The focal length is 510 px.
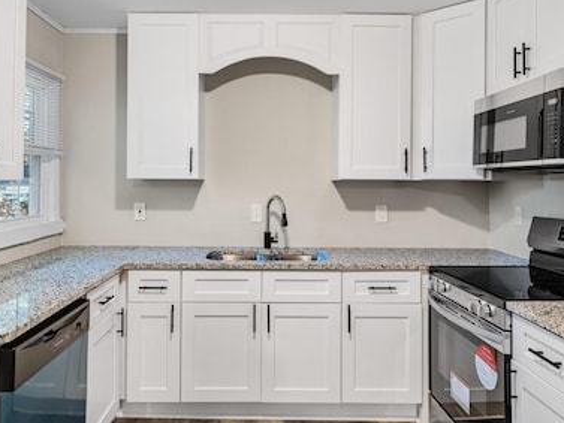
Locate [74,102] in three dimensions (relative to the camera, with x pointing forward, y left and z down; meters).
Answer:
(3.46, 1.44, -0.76)

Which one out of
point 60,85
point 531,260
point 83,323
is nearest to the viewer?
point 83,323

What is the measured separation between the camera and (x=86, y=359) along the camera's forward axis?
224 centimetres

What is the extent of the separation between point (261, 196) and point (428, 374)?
4.94 feet

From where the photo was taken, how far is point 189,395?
2.89m

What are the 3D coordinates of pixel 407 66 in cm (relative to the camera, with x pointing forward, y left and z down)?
(315, -77, -90)

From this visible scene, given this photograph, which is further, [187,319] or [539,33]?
[187,319]

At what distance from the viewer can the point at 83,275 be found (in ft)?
7.92

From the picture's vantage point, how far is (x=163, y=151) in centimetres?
315

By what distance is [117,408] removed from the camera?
2.89 meters

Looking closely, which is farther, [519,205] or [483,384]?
[519,205]

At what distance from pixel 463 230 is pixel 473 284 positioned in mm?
1332

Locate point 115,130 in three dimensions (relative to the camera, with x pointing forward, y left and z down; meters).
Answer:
(3.49, 1.15, -0.56)

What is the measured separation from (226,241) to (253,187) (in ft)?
1.35

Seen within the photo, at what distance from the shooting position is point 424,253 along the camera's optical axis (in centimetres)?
333

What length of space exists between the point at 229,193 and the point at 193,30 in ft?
3.58

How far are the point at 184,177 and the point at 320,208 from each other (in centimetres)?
96

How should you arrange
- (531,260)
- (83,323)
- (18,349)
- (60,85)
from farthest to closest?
(60,85)
(531,260)
(83,323)
(18,349)

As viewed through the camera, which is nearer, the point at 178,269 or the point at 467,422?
the point at 467,422

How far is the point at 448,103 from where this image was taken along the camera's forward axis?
306cm

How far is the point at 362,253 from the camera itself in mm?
3311

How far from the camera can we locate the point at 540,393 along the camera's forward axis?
182 cm

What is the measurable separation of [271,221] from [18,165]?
1728mm
